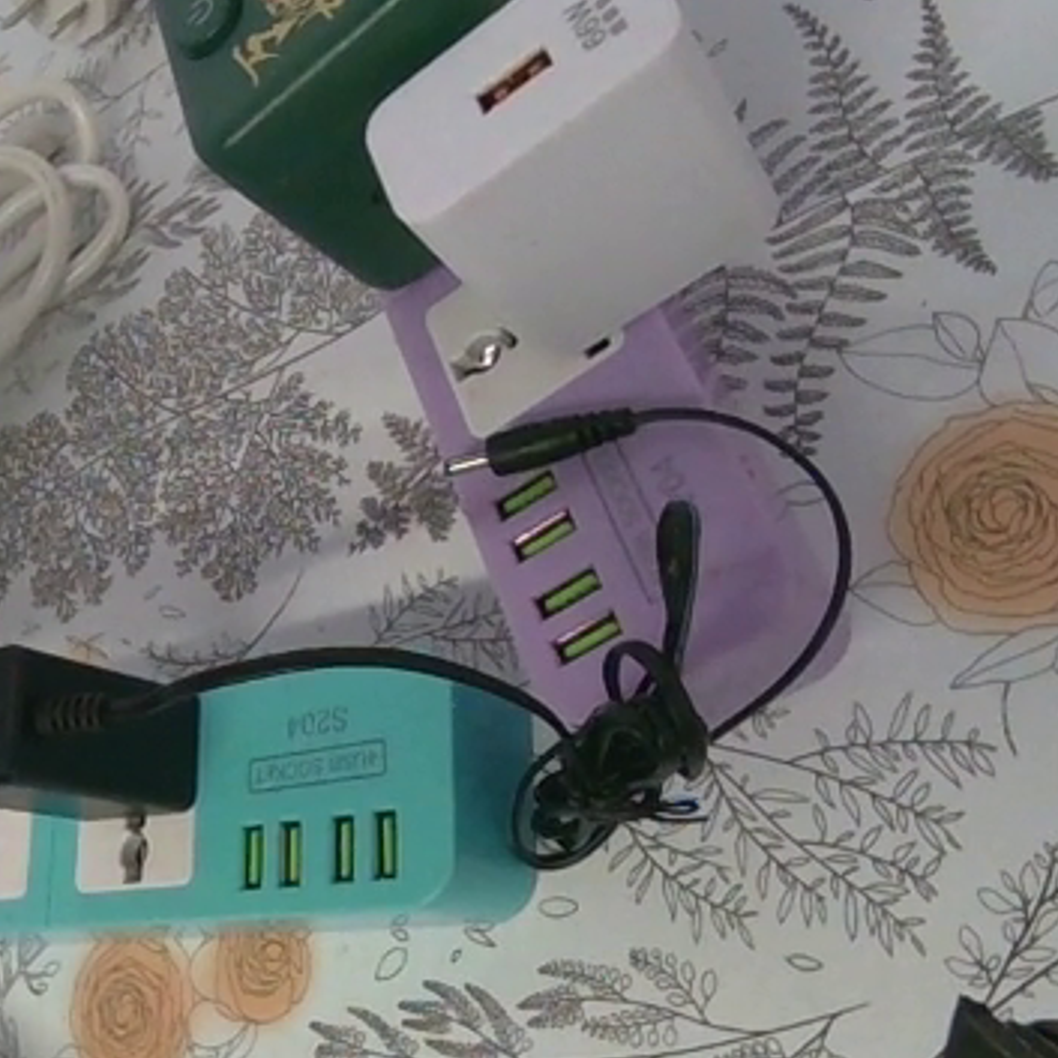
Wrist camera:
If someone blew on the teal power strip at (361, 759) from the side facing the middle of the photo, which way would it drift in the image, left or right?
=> left
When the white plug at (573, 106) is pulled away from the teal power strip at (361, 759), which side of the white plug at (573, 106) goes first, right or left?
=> right
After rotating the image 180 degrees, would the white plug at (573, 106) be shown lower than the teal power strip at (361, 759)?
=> yes
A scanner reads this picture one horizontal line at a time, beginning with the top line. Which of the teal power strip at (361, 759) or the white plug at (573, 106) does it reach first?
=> the white plug
